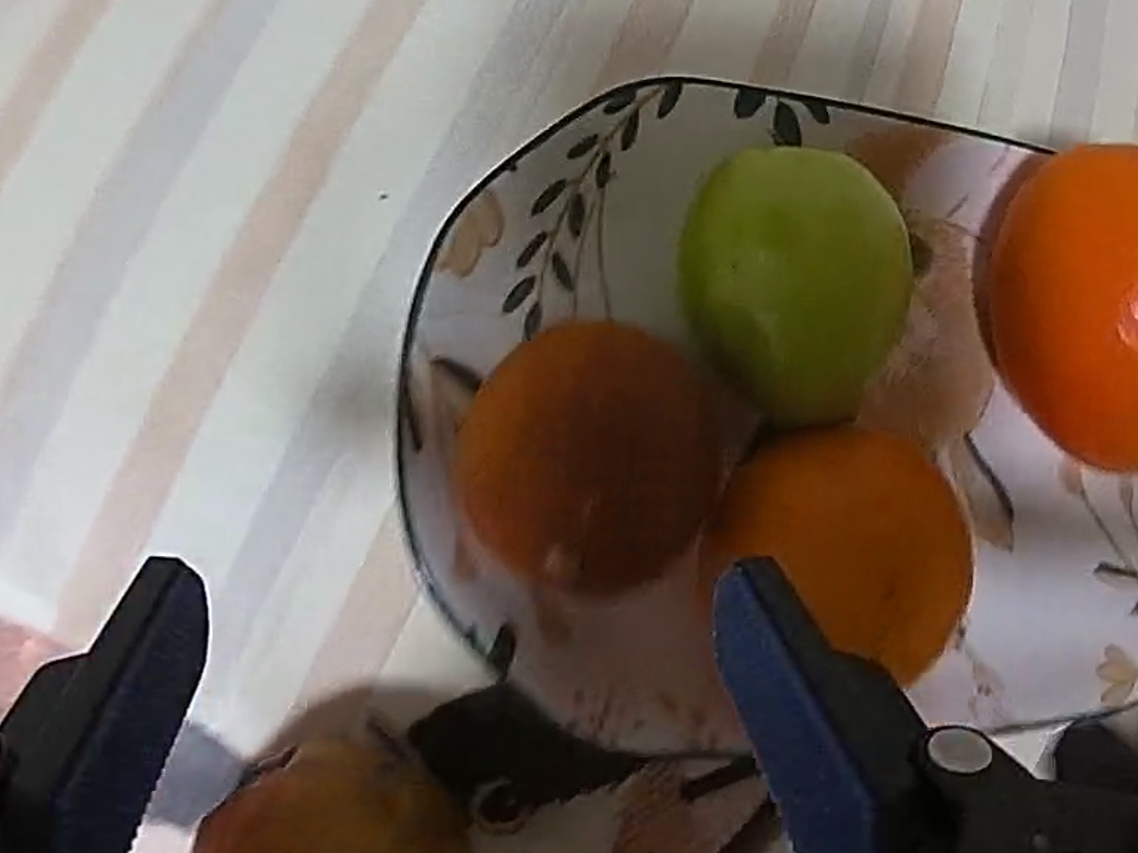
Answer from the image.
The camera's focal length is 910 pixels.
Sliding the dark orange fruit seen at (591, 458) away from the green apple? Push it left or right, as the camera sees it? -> left
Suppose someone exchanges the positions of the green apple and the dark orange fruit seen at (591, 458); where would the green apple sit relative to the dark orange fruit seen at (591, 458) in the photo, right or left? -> left
